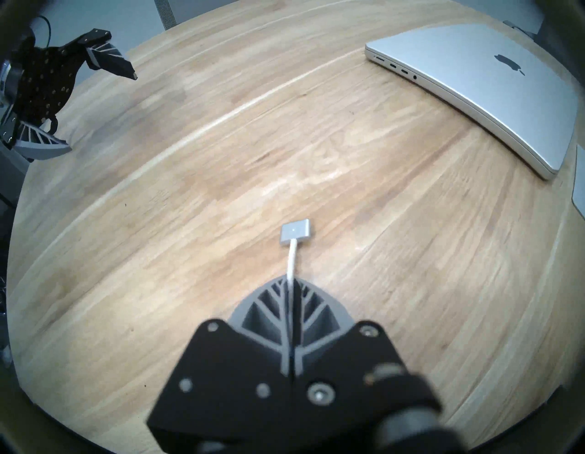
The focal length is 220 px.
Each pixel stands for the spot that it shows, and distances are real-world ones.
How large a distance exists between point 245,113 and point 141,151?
10.7 cm

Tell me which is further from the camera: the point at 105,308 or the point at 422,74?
the point at 422,74

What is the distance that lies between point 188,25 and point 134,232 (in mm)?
538

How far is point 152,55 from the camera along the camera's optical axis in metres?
0.348

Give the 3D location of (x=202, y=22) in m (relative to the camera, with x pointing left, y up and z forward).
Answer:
(0.192, 0.440, 0.411)

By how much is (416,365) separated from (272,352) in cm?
7.5

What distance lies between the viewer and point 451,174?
14.0 centimetres

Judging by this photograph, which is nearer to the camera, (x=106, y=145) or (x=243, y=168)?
(x=243, y=168)

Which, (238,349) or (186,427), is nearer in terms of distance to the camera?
(186,427)

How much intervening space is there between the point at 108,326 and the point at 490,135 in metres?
0.313

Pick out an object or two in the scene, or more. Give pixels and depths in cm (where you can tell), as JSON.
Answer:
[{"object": "closed silver MacBook", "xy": [474, 85], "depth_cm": 16.2}, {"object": "white charging cable", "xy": [291, 257]}]

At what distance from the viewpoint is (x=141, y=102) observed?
0.827 ft

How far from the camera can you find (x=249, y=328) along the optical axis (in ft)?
0.264

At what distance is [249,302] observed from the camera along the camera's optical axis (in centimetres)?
8.9

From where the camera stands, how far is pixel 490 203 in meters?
0.126

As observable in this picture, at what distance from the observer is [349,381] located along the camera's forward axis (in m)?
0.053

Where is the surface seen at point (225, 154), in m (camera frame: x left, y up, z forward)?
(0.052, 0.055, 0.177)

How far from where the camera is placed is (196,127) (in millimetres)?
202
